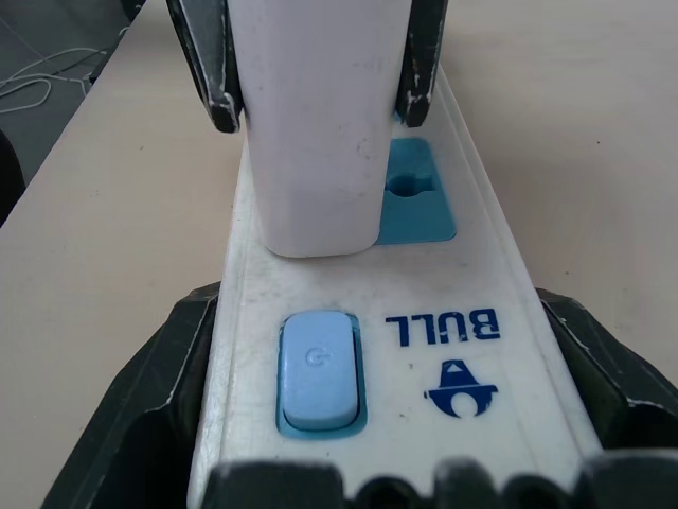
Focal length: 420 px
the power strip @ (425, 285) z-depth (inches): 3
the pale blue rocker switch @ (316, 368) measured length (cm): 2
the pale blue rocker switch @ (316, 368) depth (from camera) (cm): 7
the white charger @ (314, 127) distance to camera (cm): 6
